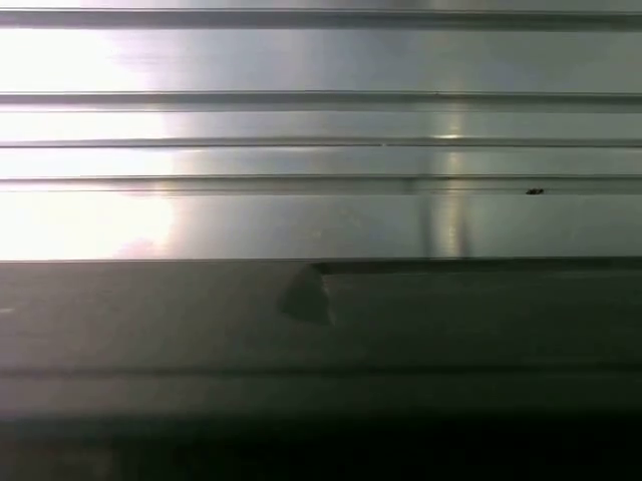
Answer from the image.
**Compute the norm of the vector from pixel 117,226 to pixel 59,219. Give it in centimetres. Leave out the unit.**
3.0

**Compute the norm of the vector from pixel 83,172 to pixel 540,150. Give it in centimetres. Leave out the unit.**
23.3

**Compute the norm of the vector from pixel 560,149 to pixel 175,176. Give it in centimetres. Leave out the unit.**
19.8

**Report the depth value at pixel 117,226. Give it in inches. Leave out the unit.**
8.2

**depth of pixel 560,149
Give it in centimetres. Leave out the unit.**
20.3

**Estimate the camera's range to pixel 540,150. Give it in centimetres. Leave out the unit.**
20.4

